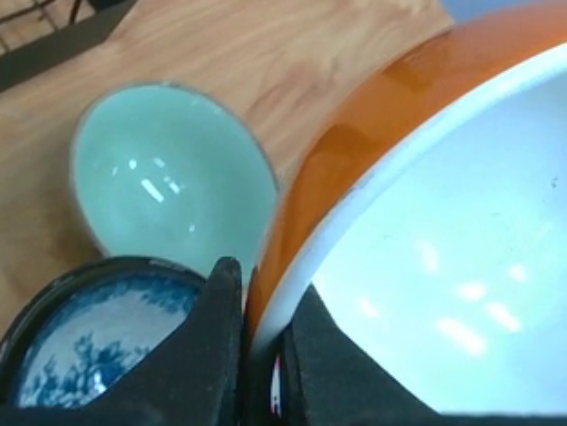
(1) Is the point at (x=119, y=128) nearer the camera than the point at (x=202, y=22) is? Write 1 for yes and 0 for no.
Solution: 1
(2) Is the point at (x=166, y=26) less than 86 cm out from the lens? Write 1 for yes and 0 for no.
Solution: 1
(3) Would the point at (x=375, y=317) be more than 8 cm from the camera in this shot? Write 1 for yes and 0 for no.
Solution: 1
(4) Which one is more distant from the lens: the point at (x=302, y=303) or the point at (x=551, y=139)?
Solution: The point at (x=551, y=139).
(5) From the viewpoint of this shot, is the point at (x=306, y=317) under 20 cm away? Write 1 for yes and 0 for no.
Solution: 1
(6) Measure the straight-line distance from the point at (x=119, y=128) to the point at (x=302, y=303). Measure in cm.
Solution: 29.8 cm.
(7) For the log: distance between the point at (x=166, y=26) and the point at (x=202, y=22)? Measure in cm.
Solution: 3.2 cm.
